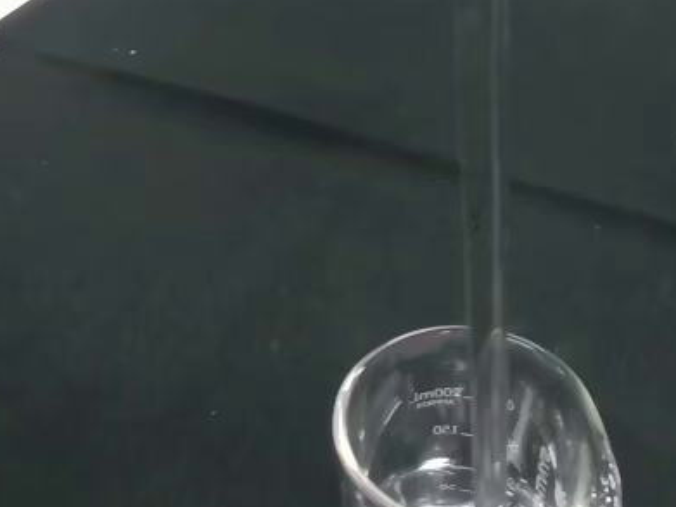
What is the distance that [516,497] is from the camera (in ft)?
1.03

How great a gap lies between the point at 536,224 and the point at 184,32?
253 millimetres

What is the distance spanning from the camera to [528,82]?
0.56m

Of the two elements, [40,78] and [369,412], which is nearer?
[369,412]

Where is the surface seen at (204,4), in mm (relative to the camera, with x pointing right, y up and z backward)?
(-81, 151, -637)

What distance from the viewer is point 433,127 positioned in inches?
21.11

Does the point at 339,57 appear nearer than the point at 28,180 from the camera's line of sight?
No

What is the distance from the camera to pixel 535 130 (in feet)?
1.74

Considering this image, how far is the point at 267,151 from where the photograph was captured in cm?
52.5

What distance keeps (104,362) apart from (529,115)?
0.830ft

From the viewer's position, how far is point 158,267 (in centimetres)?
46.4

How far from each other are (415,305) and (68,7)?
0.33 metres

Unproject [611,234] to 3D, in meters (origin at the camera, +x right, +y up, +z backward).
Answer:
(0.121, 0.008, -0.472)

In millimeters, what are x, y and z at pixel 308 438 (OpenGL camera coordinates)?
(-11, -69, -391)

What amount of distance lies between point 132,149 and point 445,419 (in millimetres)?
271

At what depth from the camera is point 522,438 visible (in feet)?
1.01

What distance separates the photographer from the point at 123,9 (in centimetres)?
63.5

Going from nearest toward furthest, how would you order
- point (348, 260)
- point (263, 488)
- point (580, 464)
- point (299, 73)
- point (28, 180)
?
1. point (580, 464)
2. point (263, 488)
3. point (348, 260)
4. point (28, 180)
5. point (299, 73)

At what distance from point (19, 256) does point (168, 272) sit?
69 mm

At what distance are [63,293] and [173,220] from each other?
6.3 centimetres

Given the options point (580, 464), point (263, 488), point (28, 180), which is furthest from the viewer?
point (28, 180)

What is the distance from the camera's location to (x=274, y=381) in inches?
16.24

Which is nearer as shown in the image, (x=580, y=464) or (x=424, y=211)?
(x=580, y=464)
